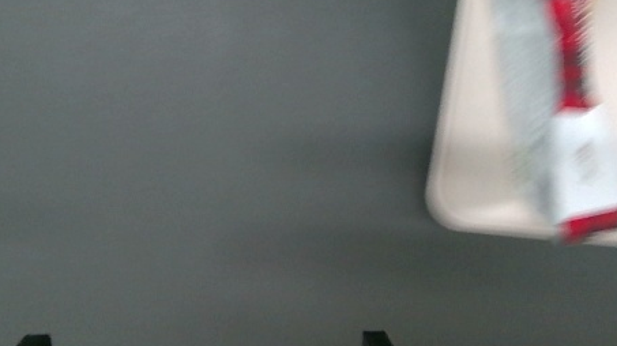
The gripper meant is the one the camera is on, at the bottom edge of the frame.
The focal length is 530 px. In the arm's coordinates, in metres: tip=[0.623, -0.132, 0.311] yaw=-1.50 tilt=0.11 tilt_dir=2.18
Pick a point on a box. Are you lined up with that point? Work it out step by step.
Box: at (565, 63)
Spot straight below the gripper: (257, 150)
Error right in the image ≈ 0.202 m
Error up in the image ≈ 0.076 m
Image right, in the arm's axes = (cos(yaw), sin(yaw)) = (cos(-1.50), sin(-1.50)) = (0.071, -0.997)
Image up, in the arm's axes = (-sin(yaw), cos(yaw)) = (0.997, 0.071)
Move = error right × image right + error up × image up = 0.202 × (0.071, -0.997) + 0.076 × (0.997, 0.071) = (0.090, -0.196) m
Goal = tip + move = (0.623, -0.132) + (0.090, -0.196) = (0.713, -0.328) m
Distance to move = √(0.090² + (-0.196)²) = 0.216 m
Lined up (within 0.02 m)? 0.216 ≥ 0.02, so no
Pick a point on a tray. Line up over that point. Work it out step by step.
Tray: at (467, 160)
Spot straight below the gripper: (257, 150)
Error right in the image ≈ 0.175 m
Error up in the image ≈ -0.006 m
Image right, in the arm's axes = (cos(yaw), sin(yaw)) = (cos(-1.50), sin(-1.50)) = (0.071, -0.997)
Image up, in the arm's axes = (-sin(yaw), cos(yaw)) = (0.997, 0.071)
Move = error right × image right + error up × image up = 0.175 × (0.071, -0.997) + (-0.006) × (0.997, 0.071) = (0.006, -0.175) m
Goal = tip + move = (0.623, -0.132) + (0.006, -0.175) = (0.629, -0.307) m
Distance to move = √(0.006² + (-0.175)²) = 0.175 m
Lined up already (within 0.02 m)? 0.175 ≥ 0.02, so no
